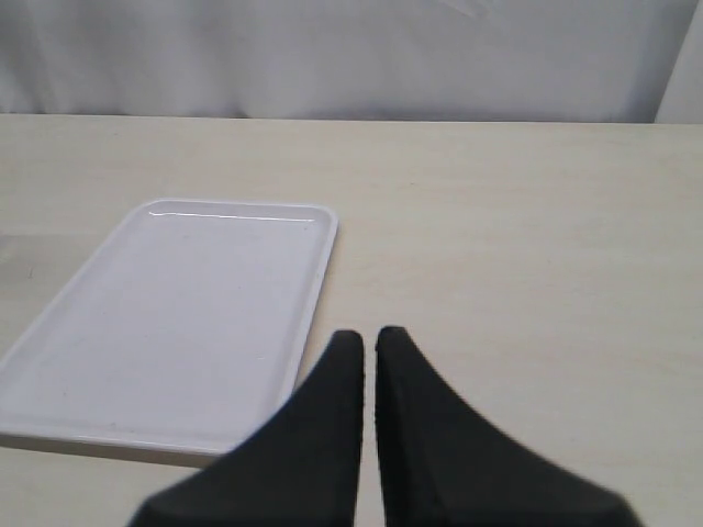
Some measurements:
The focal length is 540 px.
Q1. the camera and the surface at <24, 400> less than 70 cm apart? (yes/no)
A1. yes

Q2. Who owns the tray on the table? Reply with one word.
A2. Unknown

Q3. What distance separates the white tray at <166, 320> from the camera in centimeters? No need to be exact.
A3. 41 cm

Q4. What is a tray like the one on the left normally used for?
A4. It is normally used for holding or carrying things.

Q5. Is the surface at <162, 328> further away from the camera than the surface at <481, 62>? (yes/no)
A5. no

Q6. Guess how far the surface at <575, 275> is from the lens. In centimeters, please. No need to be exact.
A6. 44 cm

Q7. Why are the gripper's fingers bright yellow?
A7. They aren't yellow; they're black.

